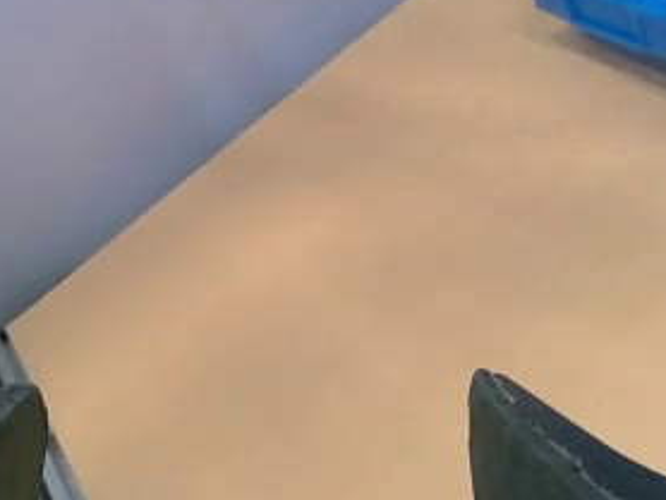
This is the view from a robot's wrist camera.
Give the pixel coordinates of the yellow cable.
no yellow cable visible
Check the photo: how much farther is the surface at (235, 56) than the surface at (626, 204)? Report lengths in millimetres.
297
